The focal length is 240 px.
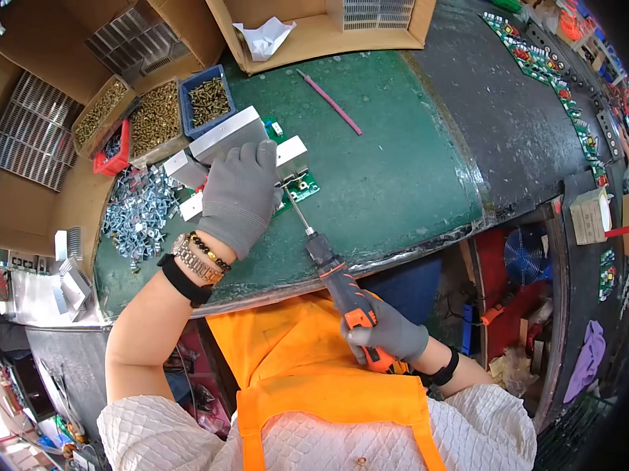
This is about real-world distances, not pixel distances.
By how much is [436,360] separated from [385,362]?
90 millimetres

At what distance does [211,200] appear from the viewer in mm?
257

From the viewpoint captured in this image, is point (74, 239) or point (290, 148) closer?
point (290, 148)

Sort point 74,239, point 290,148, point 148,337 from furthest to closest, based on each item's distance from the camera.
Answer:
point 74,239 > point 290,148 > point 148,337

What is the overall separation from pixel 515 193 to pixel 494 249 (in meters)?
0.48

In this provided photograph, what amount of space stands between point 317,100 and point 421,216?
10.51 inches

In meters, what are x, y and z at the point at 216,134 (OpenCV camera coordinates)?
(-0.130, -0.137, 0.287)

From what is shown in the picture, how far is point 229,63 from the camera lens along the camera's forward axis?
40.7cm

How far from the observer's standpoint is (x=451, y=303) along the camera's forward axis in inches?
39.22

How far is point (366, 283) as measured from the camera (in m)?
0.55

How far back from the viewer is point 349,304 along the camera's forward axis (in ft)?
1.03

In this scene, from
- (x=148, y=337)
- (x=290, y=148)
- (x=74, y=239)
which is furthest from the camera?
(x=74, y=239)

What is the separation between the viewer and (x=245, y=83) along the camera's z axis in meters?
0.39

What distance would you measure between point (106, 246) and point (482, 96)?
0.90m

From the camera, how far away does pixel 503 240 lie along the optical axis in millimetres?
713

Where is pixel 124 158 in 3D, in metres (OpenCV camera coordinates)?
(-0.364, -0.148, 0.343)

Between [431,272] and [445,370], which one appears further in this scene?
[431,272]

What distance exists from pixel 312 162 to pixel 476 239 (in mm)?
745

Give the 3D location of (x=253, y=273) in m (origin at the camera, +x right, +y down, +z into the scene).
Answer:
(-0.093, 0.059, 0.359)

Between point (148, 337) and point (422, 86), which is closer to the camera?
point (148, 337)

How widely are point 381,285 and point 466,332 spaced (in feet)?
2.88

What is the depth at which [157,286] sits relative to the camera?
0.752 ft

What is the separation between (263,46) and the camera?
0.35 metres
